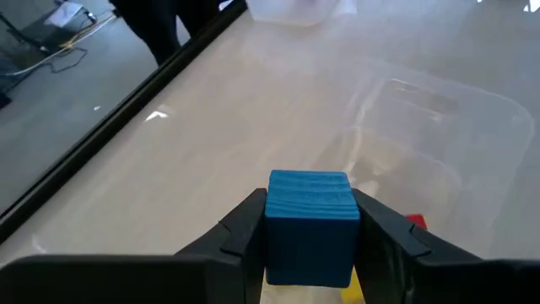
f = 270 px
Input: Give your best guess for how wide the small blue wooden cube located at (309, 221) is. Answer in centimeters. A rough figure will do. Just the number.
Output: 3
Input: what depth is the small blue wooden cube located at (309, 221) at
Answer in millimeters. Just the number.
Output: 81
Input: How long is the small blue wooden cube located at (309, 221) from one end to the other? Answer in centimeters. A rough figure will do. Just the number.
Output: 4
